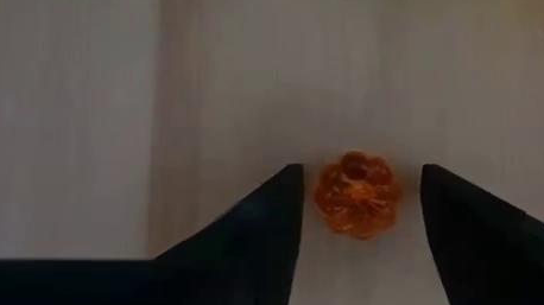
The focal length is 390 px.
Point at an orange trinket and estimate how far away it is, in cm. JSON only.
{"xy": [358, 194], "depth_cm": 9.7}
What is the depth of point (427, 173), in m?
0.100
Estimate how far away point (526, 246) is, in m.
0.062
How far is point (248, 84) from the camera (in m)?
0.105
